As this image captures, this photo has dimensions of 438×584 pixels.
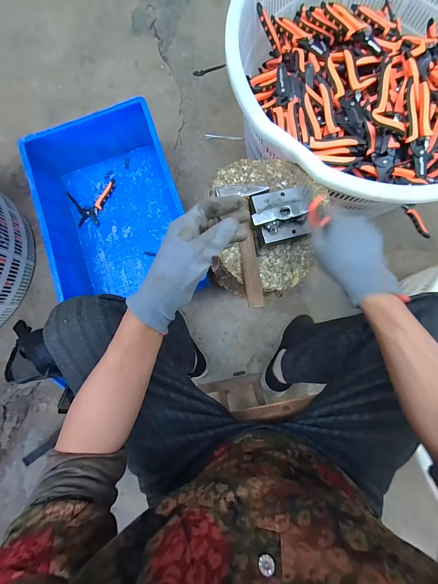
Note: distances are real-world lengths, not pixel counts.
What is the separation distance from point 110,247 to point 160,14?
2.800 feet

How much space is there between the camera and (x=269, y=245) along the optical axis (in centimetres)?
44.2

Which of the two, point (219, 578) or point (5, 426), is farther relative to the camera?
point (5, 426)

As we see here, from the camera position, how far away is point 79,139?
0.721 m

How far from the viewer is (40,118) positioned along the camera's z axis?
2.767ft

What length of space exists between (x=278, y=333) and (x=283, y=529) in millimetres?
565

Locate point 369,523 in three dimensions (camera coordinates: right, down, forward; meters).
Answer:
(0.125, 0.192, 0.210)

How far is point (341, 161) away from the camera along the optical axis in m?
0.508

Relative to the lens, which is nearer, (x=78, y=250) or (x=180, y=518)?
(x=180, y=518)

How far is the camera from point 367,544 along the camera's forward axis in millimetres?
194

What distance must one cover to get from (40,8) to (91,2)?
0.613 feet

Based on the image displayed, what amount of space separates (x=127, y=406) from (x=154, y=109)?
0.912 meters

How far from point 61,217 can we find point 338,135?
73.6cm

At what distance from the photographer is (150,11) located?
2.915 ft

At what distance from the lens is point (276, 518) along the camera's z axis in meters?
0.224

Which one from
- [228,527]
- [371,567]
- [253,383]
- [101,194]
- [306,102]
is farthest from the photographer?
[101,194]

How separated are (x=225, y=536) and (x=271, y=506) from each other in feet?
0.158

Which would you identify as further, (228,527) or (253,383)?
(253,383)

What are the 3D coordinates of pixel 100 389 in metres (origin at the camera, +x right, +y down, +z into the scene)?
(-0.126, 0.103, 0.269)

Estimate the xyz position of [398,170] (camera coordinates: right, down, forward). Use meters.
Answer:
(0.359, -0.242, 0.507)

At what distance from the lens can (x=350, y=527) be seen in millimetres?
204

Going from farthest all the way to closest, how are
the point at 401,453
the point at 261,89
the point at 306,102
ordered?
the point at 261,89 → the point at 306,102 → the point at 401,453

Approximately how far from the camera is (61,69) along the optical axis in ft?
2.903
